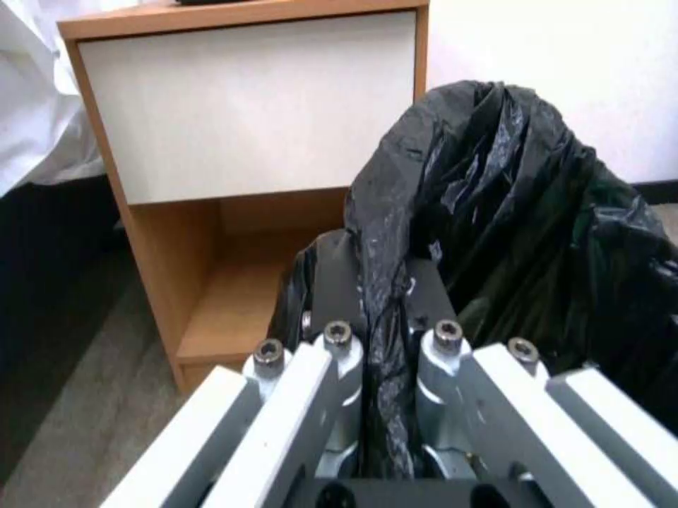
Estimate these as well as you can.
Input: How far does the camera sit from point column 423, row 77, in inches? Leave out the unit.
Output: 14.8
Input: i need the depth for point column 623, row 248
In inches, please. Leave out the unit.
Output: 6.6
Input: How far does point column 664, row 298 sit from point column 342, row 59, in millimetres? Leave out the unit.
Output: 306
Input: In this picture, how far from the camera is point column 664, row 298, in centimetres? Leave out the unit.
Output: 16.4
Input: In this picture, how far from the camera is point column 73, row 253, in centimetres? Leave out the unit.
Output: 48.9
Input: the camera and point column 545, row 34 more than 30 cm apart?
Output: yes
